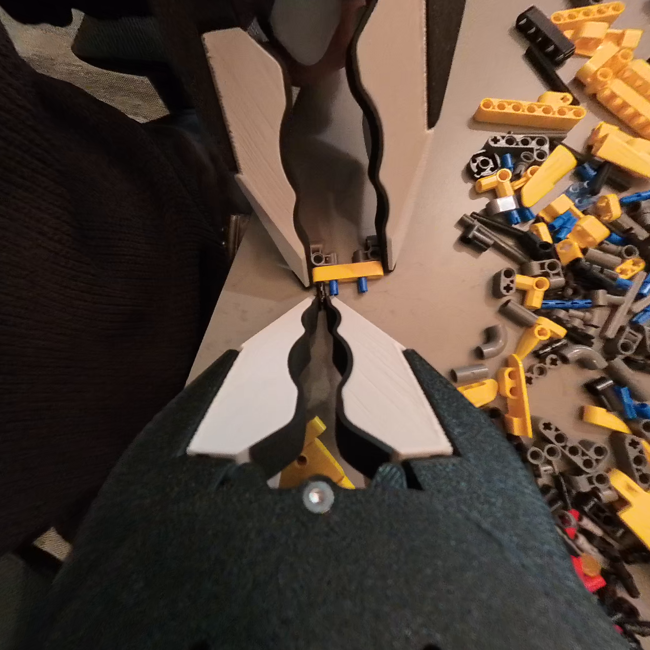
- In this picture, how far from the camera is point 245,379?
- About 0.083 m from the camera.
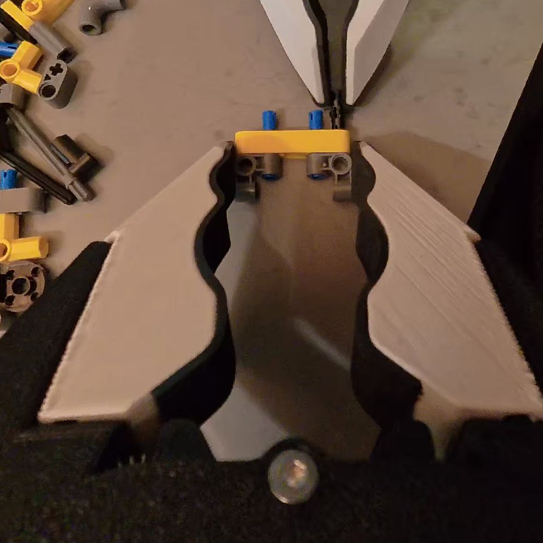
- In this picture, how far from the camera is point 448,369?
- About 0.071 m from the camera.
